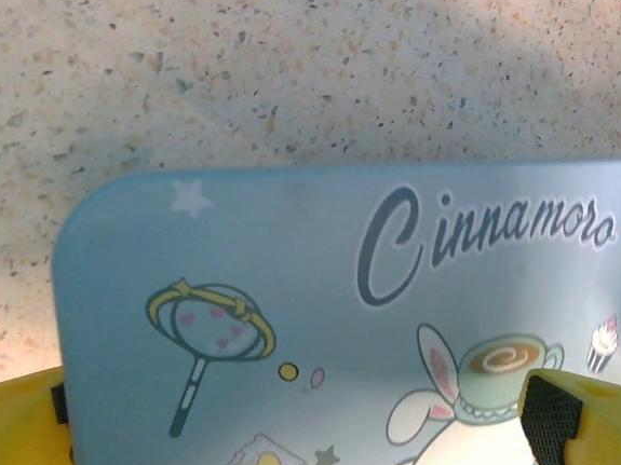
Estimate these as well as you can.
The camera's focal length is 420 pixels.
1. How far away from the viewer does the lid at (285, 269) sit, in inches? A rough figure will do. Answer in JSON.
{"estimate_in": 3}
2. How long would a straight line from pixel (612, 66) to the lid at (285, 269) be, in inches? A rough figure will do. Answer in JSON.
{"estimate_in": 10}
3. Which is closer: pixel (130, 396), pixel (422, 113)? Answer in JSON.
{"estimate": "pixel (130, 396)"}
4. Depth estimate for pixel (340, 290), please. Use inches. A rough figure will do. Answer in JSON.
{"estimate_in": 3}
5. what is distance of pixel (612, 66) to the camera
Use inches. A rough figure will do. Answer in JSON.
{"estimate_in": 9}
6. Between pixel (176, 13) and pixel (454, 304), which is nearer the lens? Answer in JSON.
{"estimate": "pixel (454, 304)"}
